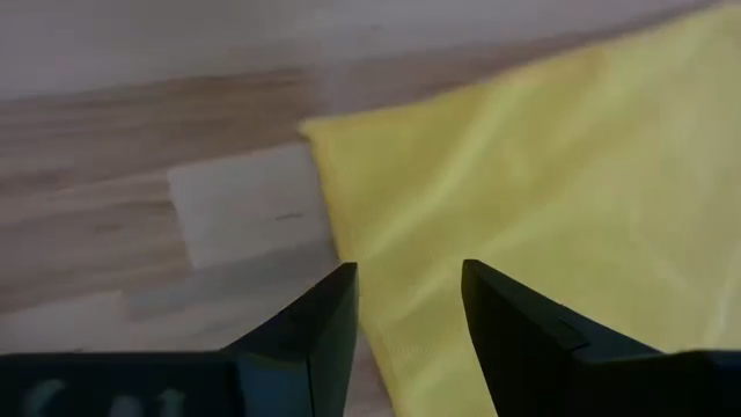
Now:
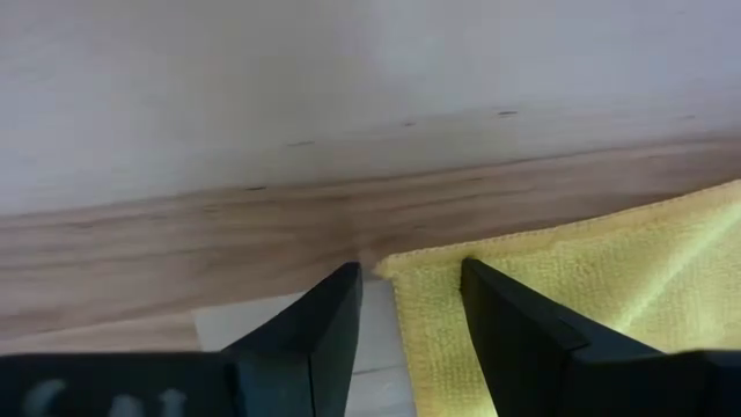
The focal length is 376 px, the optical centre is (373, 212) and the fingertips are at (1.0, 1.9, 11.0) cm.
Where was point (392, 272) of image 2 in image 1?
[308, 134]
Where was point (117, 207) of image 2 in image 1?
[112, 91]
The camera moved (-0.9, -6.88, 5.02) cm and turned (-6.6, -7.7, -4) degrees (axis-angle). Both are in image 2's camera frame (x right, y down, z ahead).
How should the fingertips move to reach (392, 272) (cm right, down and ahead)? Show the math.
In image 1: (308, 134)
Lens distortion: small
Without the rotation = (308, 134) rotated by (6.6, 7.7, 4) degrees = (365, 86)
Parallax in y = 86 − 272 = -186 px
Pixels from centre = 86 − 212 = -126 px
Depth = (focal length × move down − pixels from centre × move ahead) ÷ parallax = (376 × (-6.88) − (-126) × 5.02) ÷ (-186) = (-2586.88 − (-632.52)) ÷ (-186) = -1954.36 ÷ (-186) = 10.5 cm
Right of the camera = (x − centre x) × depth ÷ focal length = (392 − 373) × 10.5 ÷ 376 = 0.5 cm
Down from the camera = (y − centre y) × depth ÷ focal length = (272 − 212) × 10.5 ÷ 376 = 1.7 cm
From the fingertips = (right, down, depth) − fingertips = (0.5, 1.7, 10.5) − (1.0, 1.9, 11.0) = (-0.5, -0.2, -0.5) cm
Is that point where the fingertips would close? yes
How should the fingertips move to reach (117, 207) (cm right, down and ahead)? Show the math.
In image 1: (112, 91)
Lens distortion: small
Without the rotation = (112, 91) rotated by (6.6, 7.7, 4) degrees = (181, 37)
Parallax in y = 37 − 207 = -170 px
Pixels from centre = 37 − 212 = -175 px
Depth = (focal length × move down − pixels from centre × move ahead) ÷ parallax = (376 × (-6.88) − (-175) × 5.02) ÷ (-170) = (-2586.88 − (-878.5)) ÷ (-170) = -1708.38 ÷ (-170) = 10.0 cm
Right of the camera = (x − centre x) × depth ÷ focal length = (117 − 373) × 10.0 ÷ 376 = -6.8 cm
Down from the camera = (y − centre y) × depth ÷ focal length = (207 − 212) × 10.0 ÷ 376 = -0.1 cm
From the fingertips = (right, down, depth) − fingertips = (-6.8, -0.1, 10.0) − (1.0, 1.9, 11.0) = (-7.8, -2.0, -1.0) cm
Is that point where the fingertips would close? no
